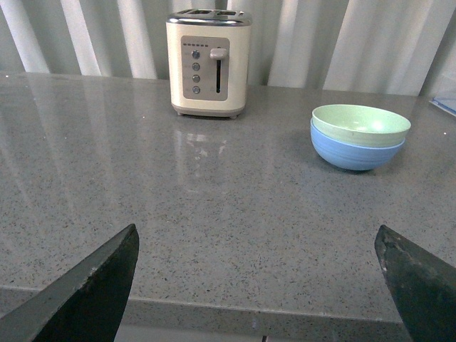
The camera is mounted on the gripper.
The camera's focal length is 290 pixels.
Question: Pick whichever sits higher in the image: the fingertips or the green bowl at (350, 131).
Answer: The green bowl at (350, 131).

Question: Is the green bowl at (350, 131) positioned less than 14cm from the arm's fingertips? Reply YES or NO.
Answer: NO.

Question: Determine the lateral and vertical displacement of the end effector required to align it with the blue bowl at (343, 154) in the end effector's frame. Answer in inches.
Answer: 6in to the right; 4in down.

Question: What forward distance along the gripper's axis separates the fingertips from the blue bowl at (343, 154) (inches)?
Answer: 11in.

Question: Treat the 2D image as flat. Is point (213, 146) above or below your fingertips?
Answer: Above.

